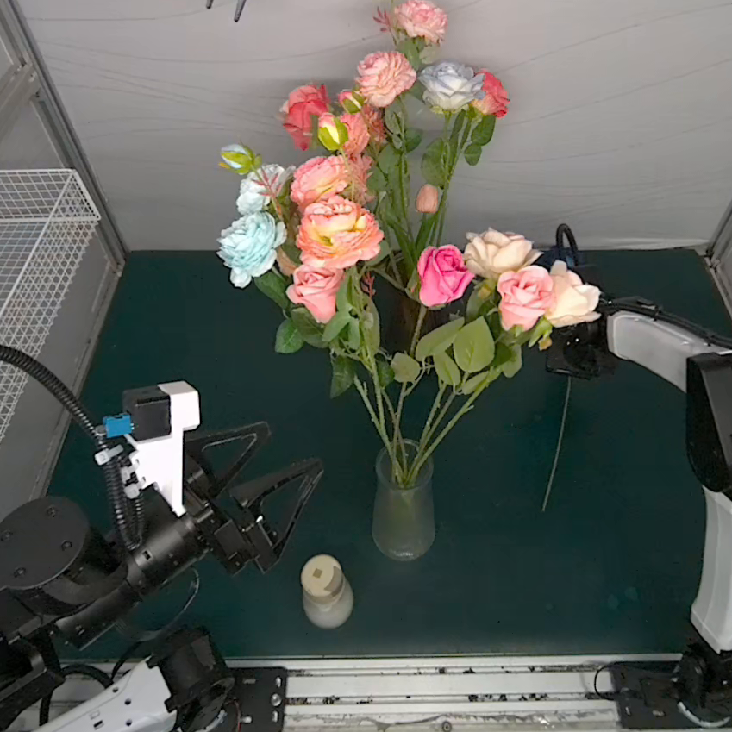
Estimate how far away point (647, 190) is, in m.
1.186
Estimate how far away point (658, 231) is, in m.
1.234
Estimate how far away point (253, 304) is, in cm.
61.3
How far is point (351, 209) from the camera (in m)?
0.576
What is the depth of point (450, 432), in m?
0.709
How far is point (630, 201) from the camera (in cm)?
119.0
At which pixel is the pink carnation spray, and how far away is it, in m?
(364, 126), 0.802 m
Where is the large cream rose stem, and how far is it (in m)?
(575, 303), 0.617 m
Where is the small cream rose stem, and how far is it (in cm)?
(491, 252), 65.0 cm
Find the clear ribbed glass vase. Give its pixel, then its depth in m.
(403, 528), 0.887 m
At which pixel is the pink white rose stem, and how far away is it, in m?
(526, 293), 0.591 m
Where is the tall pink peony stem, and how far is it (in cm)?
(386, 80), 76.0 cm
